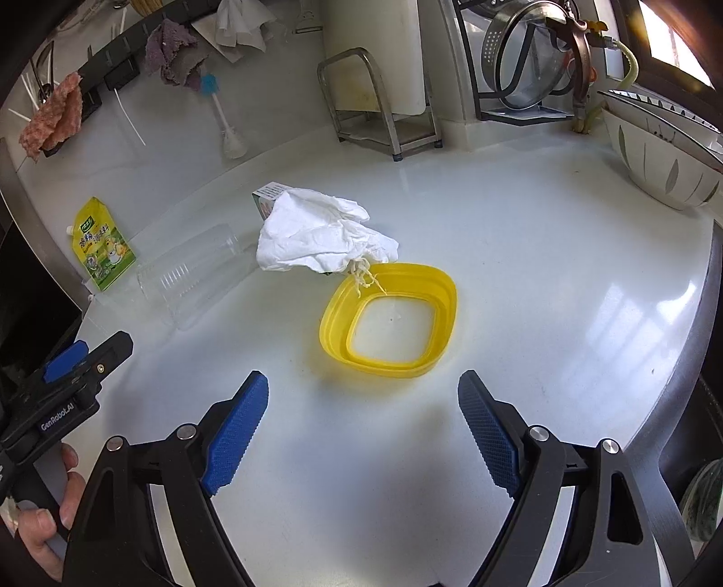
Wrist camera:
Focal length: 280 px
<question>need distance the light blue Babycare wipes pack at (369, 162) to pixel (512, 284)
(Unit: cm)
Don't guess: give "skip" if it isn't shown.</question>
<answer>skip</answer>
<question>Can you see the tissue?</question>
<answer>yes</answer>
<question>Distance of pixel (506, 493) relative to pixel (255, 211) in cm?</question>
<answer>approximately 39 cm</answer>
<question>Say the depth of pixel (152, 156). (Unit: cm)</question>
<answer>approximately 34 cm</answer>
